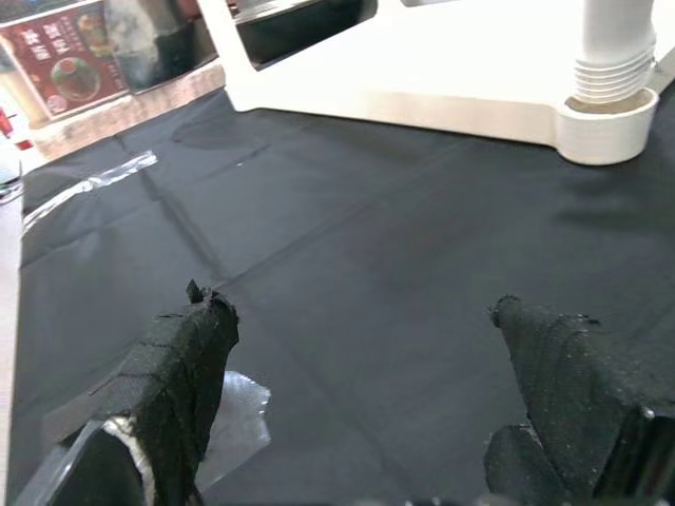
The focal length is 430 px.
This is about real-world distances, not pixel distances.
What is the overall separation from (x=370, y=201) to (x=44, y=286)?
0.919 ft

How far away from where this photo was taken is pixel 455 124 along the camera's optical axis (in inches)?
14.85

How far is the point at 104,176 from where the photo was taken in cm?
54.4

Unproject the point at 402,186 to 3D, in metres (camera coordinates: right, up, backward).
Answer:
(0.048, 0.055, -0.338)

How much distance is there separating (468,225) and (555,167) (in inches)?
3.36

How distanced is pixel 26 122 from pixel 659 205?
1.156m

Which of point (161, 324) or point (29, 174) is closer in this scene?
point (161, 324)

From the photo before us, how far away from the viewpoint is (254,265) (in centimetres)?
30.2

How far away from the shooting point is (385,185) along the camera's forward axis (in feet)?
1.130

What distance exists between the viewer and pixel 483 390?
0.600 ft

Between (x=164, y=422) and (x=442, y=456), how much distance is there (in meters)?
0.129

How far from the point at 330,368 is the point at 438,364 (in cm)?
5.2

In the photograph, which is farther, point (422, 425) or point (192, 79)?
point (192, 79)

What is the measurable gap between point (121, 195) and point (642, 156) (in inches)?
18.98

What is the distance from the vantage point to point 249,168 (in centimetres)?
44.3

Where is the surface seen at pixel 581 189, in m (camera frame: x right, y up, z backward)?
(0.154, 0.043, -0.275)

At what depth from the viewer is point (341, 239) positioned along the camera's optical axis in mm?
301

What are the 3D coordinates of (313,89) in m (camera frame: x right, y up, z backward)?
(-0.032, 0.195, -0.502)

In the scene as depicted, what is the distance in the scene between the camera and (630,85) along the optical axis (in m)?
0.266

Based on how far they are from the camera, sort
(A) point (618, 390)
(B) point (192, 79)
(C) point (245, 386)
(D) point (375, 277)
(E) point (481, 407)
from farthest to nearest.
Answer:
(B) point (192, 79) > (D) point (375, 277) > (C) point (245, 386) > (E) point (481, 407) > (A) point (618, 390)

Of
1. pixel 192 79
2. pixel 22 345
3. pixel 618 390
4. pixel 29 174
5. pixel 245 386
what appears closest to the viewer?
pixel 618 390

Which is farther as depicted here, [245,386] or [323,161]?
[323,161]

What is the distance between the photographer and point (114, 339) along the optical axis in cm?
27.6
